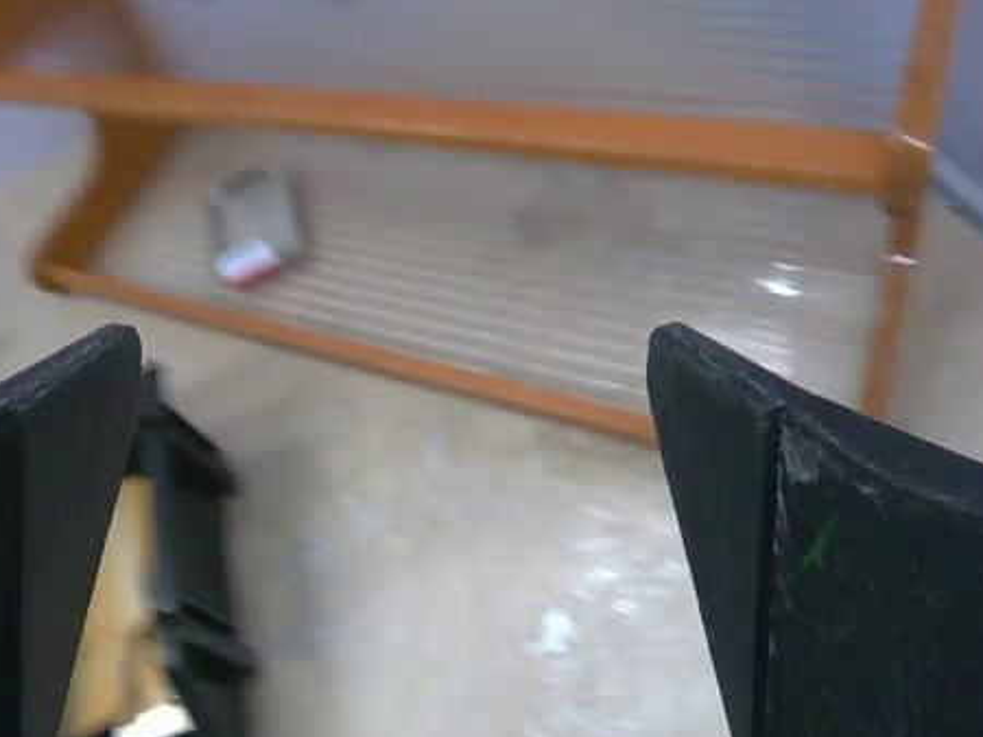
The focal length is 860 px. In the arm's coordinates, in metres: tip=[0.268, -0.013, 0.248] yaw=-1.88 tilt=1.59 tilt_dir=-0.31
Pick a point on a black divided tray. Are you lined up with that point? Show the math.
Black divided tray: pixel (212, 665)
Going straight down, the gripper lands at: (612, 675)
Offset right in the picture ≈ -0.149 m
Offset up in the picture ≈ 0.006 m
Picture right, in the arm's axes = (cos(yaw), sin(yaw)) = (cos(-1.88), sin(-1.88)) = (-0.304, -0.953)
Picture up, in the arm's axes = (-sin(yaw), cos(yaw)) = (0.953, -0.304)
Move = offset right × picture right + offset up × picture up = -0.149 × (-0.304, -0.953) + 0.006 × (0.953, -0.304) = (0.051, 0.140) m
New position = tip + move = (0.268, -0.013) + (0.051, 0.140) = (0.319, 0.127) m
Length of the move = √(0.051² + 0.140²) = 0.149 m
Lined up (within 0.02 m)? 0.149 ≥ 0.02, so no
